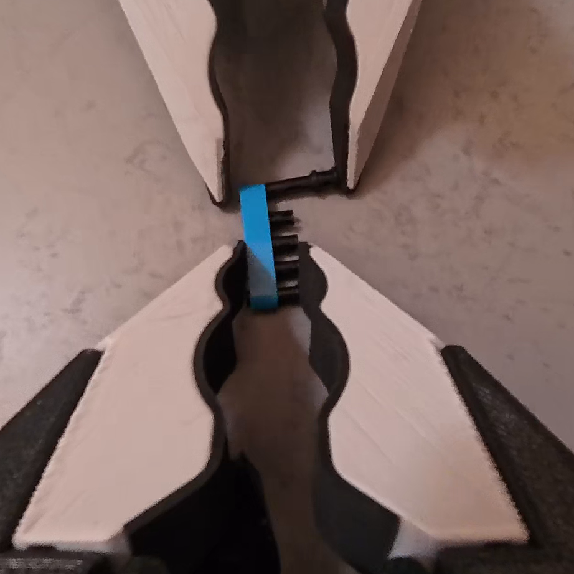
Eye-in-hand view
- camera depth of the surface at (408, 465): 72 millimetres
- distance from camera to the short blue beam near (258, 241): 148 millimetres
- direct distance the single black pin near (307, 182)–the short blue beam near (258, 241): 28 millimetres
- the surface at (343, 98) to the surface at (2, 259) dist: 110 millimetres
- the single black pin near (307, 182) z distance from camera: 160 millimetres
